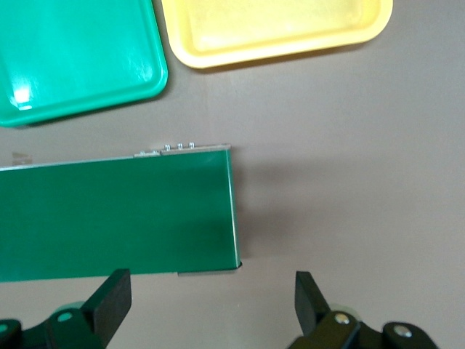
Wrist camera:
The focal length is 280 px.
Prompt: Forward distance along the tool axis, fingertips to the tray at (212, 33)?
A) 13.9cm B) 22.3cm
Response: B) 22.3cm

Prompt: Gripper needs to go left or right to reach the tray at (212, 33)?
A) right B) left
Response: B) left

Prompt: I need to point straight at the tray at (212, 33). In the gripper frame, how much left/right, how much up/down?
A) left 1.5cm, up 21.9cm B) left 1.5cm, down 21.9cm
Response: A) left 1.5cm, up 21.9cm

